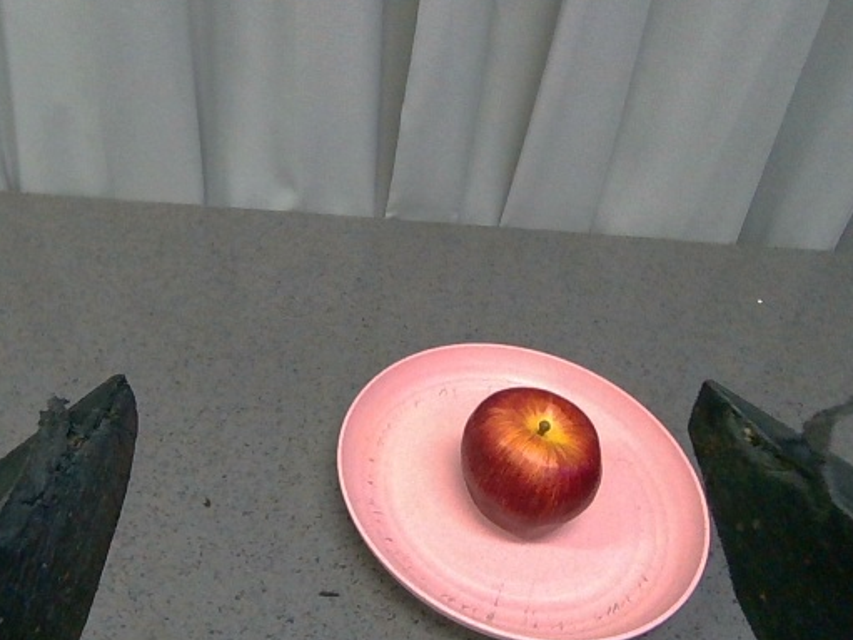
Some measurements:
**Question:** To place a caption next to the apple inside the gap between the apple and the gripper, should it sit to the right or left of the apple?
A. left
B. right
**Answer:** A

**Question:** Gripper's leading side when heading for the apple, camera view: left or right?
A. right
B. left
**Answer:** A

